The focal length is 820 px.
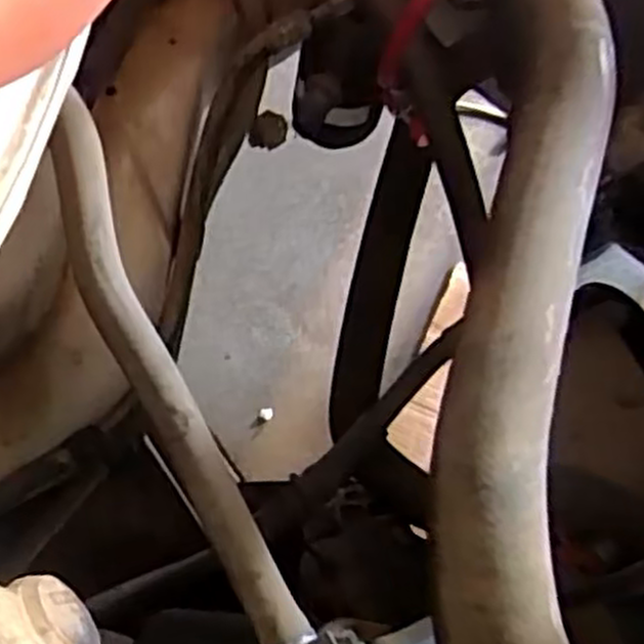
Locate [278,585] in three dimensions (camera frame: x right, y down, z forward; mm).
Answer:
(-19, 118, 356)

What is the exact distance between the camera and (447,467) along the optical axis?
301 millimetres

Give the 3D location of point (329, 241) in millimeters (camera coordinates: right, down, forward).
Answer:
(5, -107, 1174)

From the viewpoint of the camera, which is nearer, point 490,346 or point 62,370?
point 490,346

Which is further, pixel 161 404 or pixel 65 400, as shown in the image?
pixel 65 400

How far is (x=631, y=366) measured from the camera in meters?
0.584

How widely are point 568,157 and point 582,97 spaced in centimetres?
3.8

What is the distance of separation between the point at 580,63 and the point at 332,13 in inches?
9.66

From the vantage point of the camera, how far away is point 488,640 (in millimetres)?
268

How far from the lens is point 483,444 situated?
0.302 m

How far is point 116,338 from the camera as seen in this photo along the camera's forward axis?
361 mm

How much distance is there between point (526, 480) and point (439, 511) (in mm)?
32

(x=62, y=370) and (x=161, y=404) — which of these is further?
(x=62, y=370)

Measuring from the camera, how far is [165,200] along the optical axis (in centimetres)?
60.1

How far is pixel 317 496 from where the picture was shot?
0.588 meters

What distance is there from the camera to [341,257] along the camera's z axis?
1.169 m

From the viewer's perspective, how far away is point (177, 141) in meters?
0.601

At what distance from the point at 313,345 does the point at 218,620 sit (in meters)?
0.679

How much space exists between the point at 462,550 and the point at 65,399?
36.3 centimetres

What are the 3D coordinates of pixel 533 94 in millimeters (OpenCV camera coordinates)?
(95, -103, 420)

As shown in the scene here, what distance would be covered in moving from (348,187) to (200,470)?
88.3 centimetres
